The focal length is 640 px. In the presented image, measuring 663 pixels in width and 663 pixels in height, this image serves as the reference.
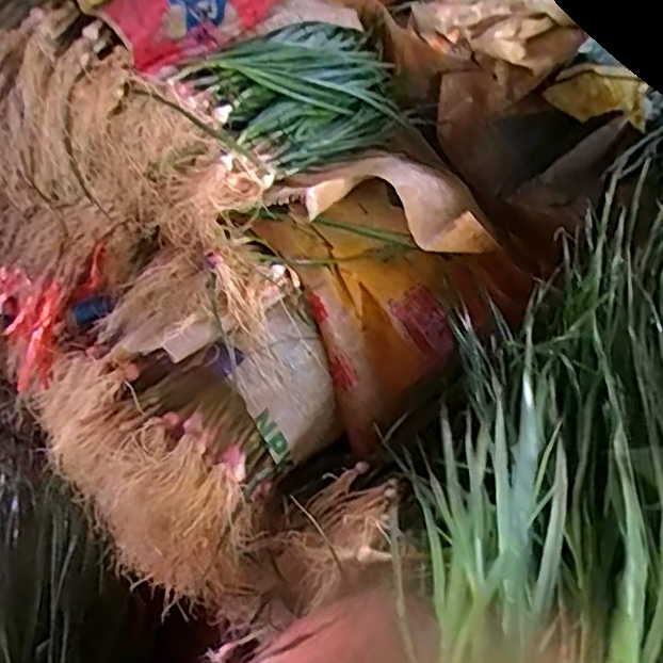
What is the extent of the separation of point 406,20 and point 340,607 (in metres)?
0.987

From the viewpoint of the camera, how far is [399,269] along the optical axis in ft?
2.458

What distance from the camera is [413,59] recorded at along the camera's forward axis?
1.103 metres

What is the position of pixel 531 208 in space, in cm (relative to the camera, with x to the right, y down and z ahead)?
(31.7, -19.5, 101.2)

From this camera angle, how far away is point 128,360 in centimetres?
61.6

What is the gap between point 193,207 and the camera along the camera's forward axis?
679 millimetres

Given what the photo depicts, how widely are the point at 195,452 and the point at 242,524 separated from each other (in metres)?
0.081

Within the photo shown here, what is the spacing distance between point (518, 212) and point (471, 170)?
0.119m

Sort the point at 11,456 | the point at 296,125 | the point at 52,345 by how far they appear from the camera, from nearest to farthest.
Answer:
the point at 52,345 → the point at 296,125 → the point at 11,456

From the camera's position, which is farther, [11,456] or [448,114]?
[448,114]

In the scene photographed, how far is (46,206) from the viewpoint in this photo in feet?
2.281

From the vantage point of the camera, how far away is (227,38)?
0.869m

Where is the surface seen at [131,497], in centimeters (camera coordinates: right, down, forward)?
(-17.5, 14.5, 56.0)

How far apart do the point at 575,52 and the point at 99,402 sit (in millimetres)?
821

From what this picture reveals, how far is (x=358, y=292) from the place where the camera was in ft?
2.280

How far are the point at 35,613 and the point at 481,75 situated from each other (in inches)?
37.99

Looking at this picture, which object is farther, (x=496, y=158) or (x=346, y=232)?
(x=496, y=158)

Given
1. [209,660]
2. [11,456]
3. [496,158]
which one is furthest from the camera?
[496,158]

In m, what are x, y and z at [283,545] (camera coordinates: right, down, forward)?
(-0.045, 0.196, 0.587)

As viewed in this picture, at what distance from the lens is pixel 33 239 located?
74.1 cm

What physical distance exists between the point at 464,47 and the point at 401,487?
76.9 centimetres

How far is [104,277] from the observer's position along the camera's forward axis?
0.737 m

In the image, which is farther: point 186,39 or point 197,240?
point 186,39
